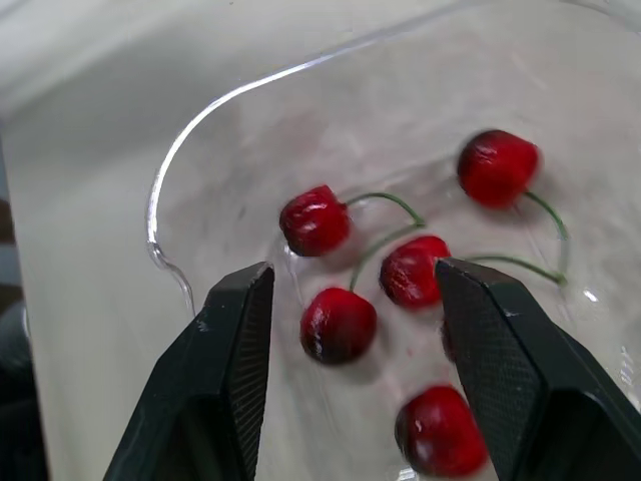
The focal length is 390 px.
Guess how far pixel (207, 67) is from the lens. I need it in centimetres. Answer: 23.7 centimetres or so.
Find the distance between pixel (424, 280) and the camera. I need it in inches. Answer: 6.0 inches from the camera.
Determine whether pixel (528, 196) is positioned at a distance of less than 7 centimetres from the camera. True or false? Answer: false
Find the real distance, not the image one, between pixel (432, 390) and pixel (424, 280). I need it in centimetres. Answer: About 4.1 centimetres.
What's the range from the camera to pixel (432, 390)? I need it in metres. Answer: 0.143 metres.
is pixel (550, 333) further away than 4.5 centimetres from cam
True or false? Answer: true
